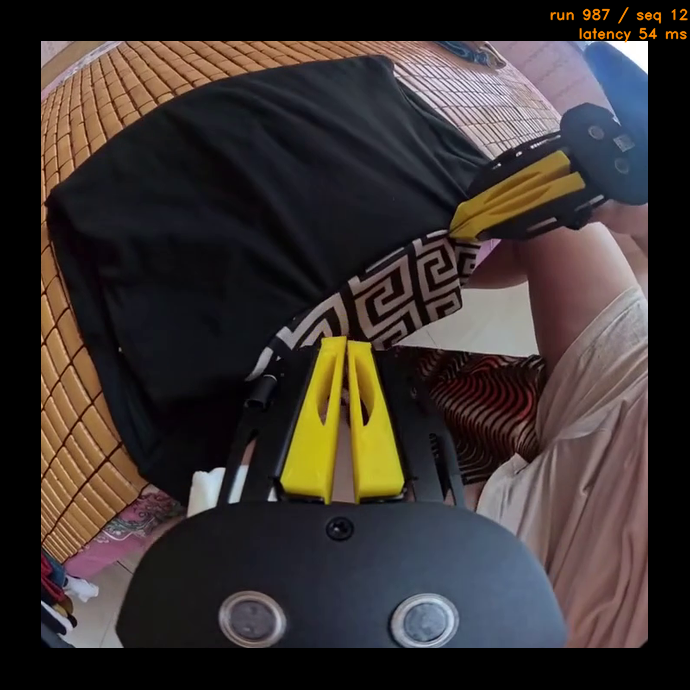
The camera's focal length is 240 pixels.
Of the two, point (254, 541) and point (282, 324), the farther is point (282, 324).
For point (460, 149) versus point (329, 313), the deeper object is point (460, 149).
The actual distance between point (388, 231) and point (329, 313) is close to 8.1 cm.
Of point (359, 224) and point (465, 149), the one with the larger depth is point (465, 149).
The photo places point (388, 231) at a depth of 17.6 cm.
